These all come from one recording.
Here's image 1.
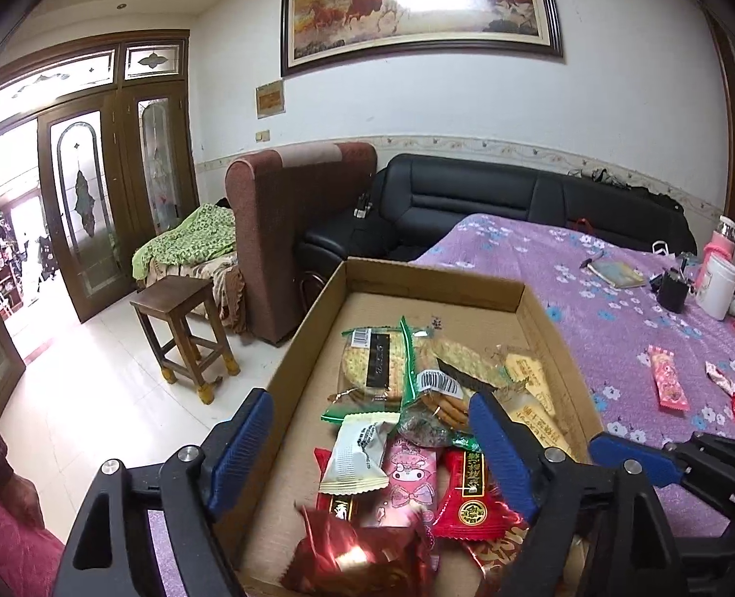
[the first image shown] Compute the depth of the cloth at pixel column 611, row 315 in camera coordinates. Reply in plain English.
11.5 in.
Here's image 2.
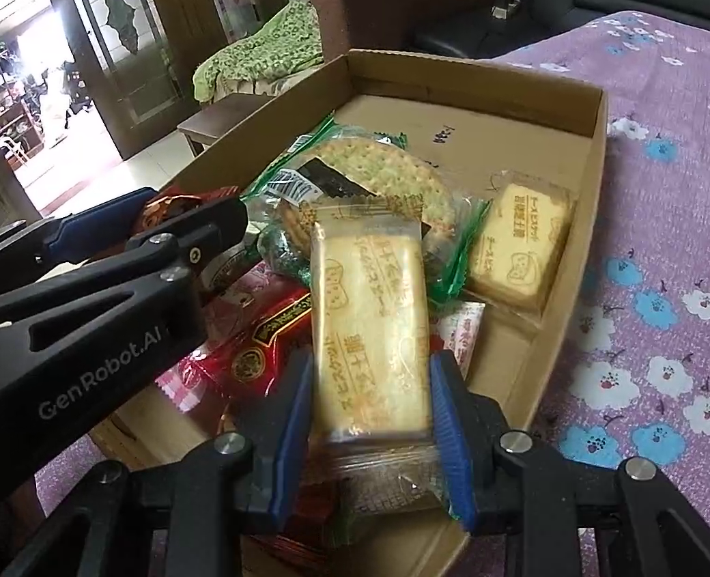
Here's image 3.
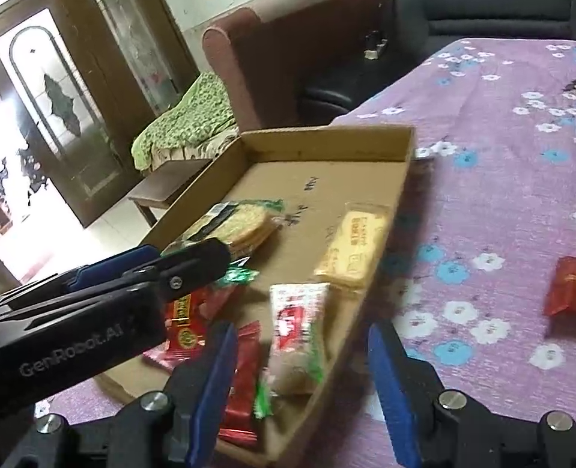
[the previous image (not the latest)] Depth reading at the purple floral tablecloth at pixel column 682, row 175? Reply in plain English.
The purple floral tablecloth at pixel column 682, row 175 sits about 7.6 in away.
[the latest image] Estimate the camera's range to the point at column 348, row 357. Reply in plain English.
Approximately 8.0 in.
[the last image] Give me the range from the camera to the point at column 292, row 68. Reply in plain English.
It's 52.7 in away.
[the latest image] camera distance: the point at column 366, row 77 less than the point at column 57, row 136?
yes
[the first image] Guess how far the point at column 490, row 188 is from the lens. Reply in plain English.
Its depth is about 52.4 in.
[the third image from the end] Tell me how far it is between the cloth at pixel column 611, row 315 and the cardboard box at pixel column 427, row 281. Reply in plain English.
Just about 10.0 in.
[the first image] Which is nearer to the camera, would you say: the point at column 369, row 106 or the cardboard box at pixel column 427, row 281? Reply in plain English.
It's the cardboard box at pixel column 427, row 281.
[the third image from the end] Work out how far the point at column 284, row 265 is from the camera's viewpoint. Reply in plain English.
I'd estimate 52.2 in.
